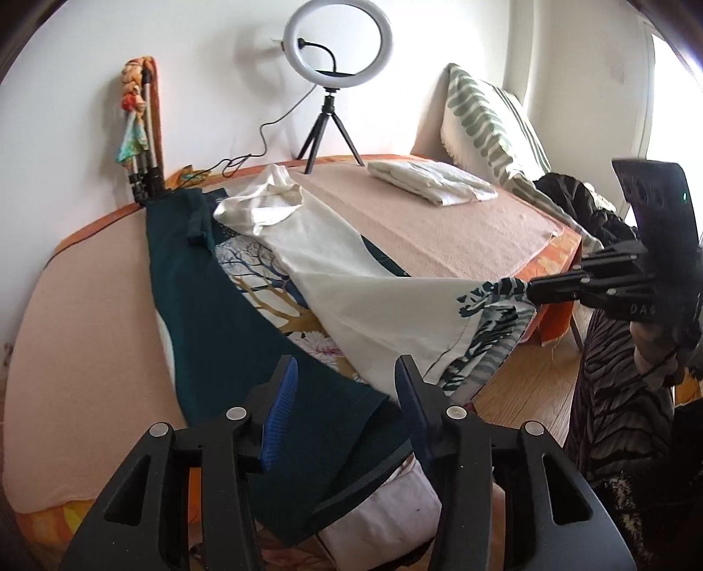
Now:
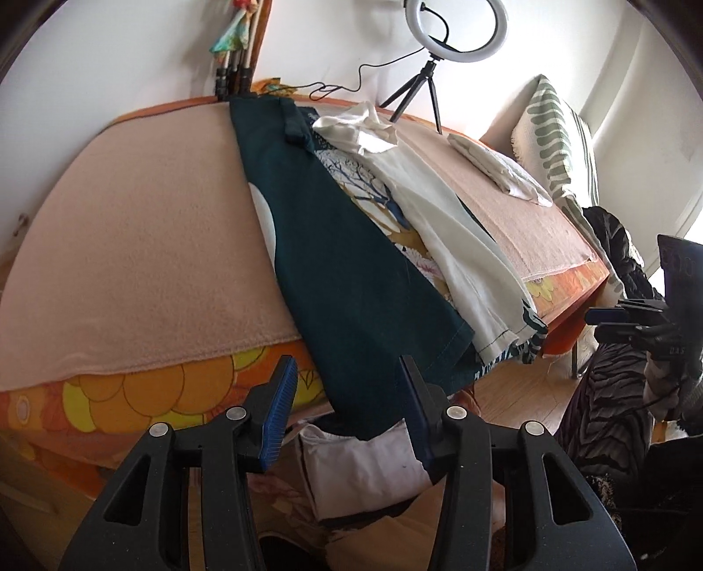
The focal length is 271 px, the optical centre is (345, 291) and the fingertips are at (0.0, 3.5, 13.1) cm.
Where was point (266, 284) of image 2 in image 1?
[175, 411]
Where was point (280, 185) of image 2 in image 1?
[180, 302]
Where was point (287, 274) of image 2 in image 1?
[188, 399]
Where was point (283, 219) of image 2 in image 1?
[182, 342]
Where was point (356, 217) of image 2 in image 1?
[249, 316]
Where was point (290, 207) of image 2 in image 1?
[189, 325]
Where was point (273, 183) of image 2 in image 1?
[174, 302]
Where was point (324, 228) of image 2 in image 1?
[217, 340]
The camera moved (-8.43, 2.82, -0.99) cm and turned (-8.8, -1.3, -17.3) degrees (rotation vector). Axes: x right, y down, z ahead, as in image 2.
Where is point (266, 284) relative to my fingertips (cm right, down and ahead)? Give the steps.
Same point in image 1: (175, 411)
Lens distortion: too large to triangulate
Depth by eye ~ 17.5 cm
Right of the camera ~ -5.3 cm
Down from the camera ~ -0.4 cm
Offset = (right, down, depth) - fingertips = (-5.3, -0.4, 17.5) - (0.0, 3.5, 13.1) = (-5.3, -3.9, 4.4) cm
Between the fingers? no
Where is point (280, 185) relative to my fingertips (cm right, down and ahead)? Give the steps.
Same point in image 1: (180, 302)
Lens distortion: too large to triangulate
Depth by eye ~ 23.1 cm
Right of the camera ~ -6.0 cm
Down from the camera ~ -9.7 cm
Offset = (right, down, depth) - fingertips = (-6.0, -9.7, 23.1) - (0.0, 3.5, 13.1) = (-6.0, -13.2, 10.0) cm
Between the fingers? no
